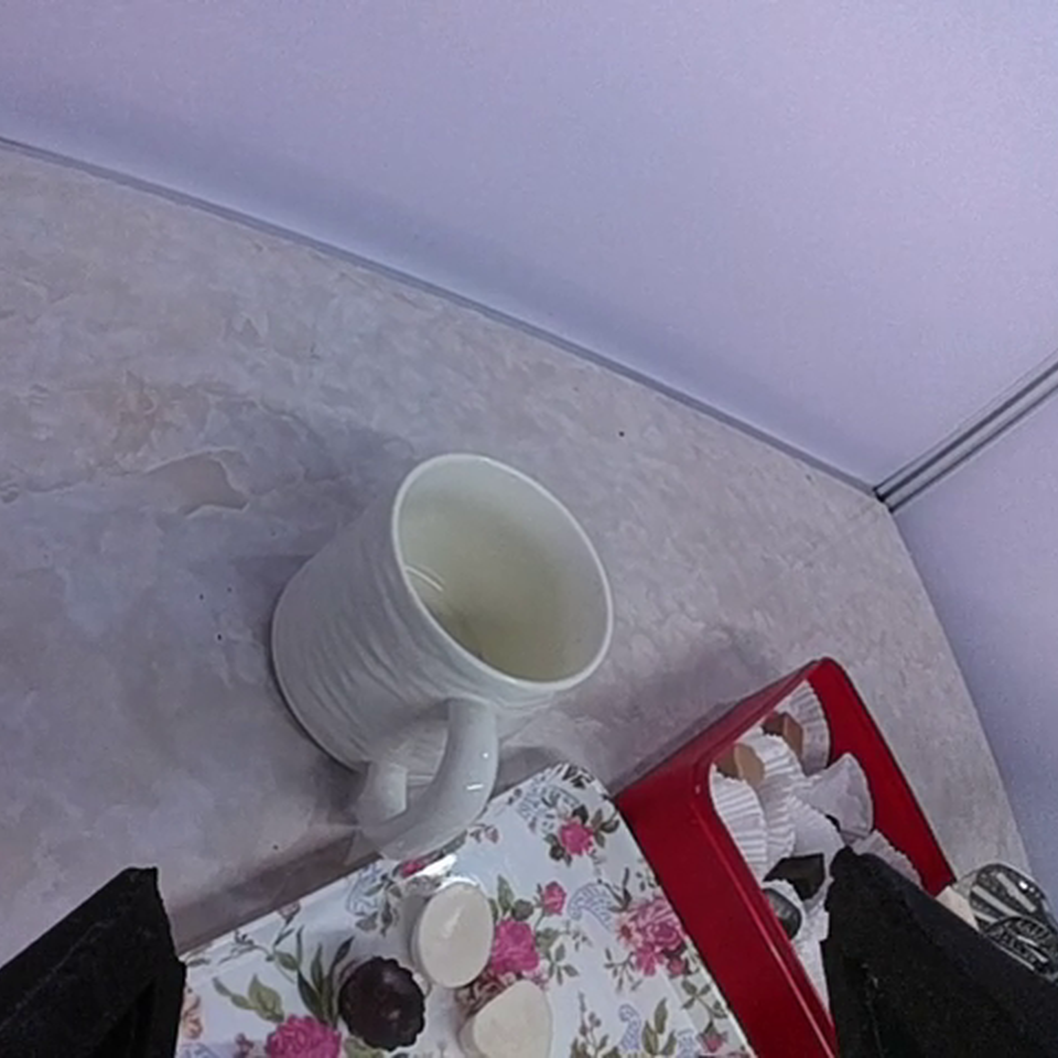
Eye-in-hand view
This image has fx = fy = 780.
### How long do you think the white mug near 439,574 is?
~12.1 cm.

### how wide is the white mug near 439,574, more than 5 cm?
Yes.

### For this image, determine the depth of the red tray near 699,869.
~29.1 cm.

### What's the range from the camera to the floral tray near 587,924?
~28.8 cm.

### What's the camera depth reading for the white mug near 439,574?
~30.6 cm.

